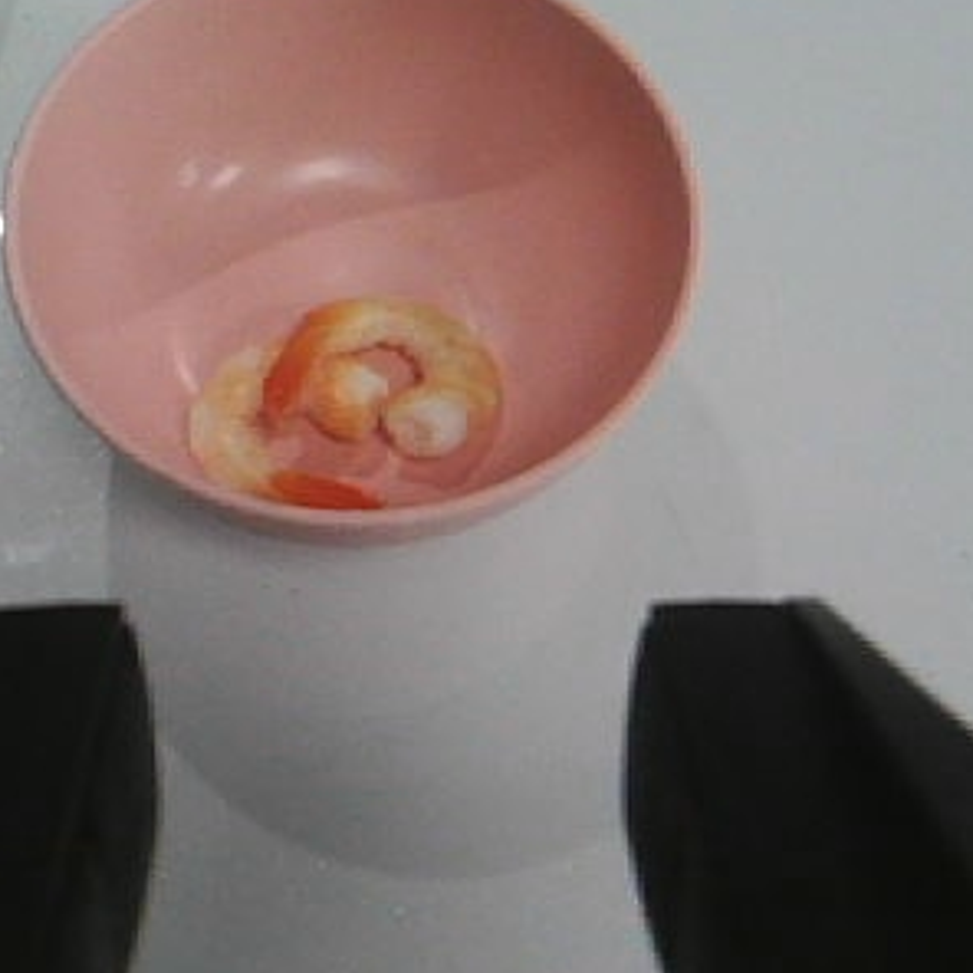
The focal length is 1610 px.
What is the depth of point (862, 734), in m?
0.09
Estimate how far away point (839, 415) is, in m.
0.35
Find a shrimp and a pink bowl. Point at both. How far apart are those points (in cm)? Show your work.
Shrimp: at (432, 415), depth: about 32.8 cm
Pink bowl: at (313, 119), depth: about 36.1 cm
Gap across the image: about 6.8 cm
Depth gap = 36.1 - 32.8 = 3.3 cm
Straight-line distance = sqrt(gap across the image^2 + depth gap^2) = sqrt(6.8^2 + 3.3^2) = 7.6 cm
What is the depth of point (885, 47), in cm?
40.6
